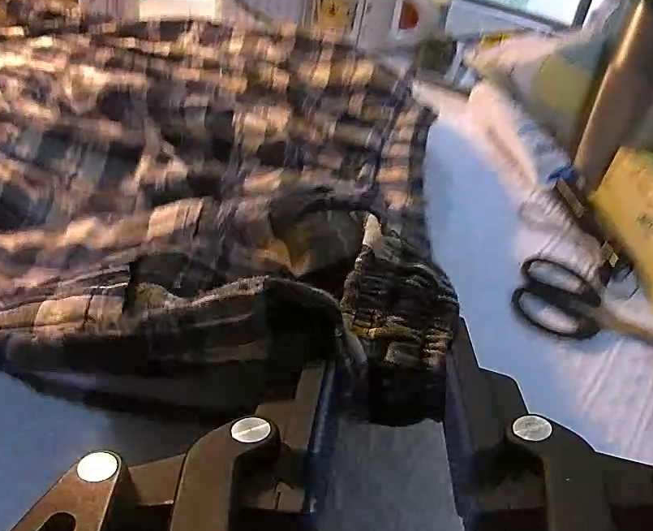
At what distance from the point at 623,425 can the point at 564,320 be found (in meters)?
0.068

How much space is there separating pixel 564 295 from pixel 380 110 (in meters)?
0.170

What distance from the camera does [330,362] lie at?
0.101m

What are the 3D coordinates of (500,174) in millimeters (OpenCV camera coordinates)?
(125, -65, 341)

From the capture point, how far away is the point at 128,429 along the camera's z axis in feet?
0.576

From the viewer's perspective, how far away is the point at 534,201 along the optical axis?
0.320m

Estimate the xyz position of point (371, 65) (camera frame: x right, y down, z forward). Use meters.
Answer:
(0.033, -0.156, 0.367)

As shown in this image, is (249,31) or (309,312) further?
(249,31)

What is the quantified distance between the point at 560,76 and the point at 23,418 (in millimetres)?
397

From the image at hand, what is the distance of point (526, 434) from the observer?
0.074 meters

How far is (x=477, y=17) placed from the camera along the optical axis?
1817mm

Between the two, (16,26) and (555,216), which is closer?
(555,216)

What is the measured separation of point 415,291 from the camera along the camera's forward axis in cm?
12.4

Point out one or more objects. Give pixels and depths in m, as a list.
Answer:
- table [556,366]: 0.220 m
- steel tumbler [646,82]: 0.278 m
- pants [70,139]: 0.273 m

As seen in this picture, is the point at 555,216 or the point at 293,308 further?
the point at 555,216

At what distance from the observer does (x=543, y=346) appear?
0.229m

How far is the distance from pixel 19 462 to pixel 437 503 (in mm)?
160

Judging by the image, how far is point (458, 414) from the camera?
8.4 centimetres
